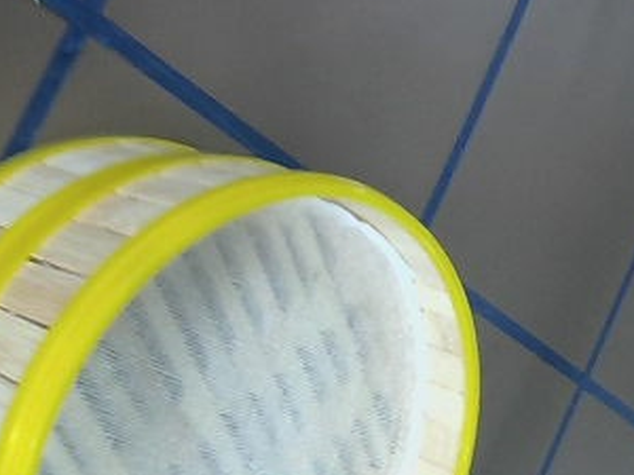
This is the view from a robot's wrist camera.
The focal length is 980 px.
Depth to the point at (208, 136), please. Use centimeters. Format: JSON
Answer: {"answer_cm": 44.4}
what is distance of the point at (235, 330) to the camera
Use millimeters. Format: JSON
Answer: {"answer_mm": 359}
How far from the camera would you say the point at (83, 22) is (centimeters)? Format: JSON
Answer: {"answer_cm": 39.0}
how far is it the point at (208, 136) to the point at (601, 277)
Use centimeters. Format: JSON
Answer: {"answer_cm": 36.9}
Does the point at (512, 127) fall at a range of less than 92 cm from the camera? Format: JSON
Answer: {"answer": true}
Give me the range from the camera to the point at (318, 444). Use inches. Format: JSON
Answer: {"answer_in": 15.9}
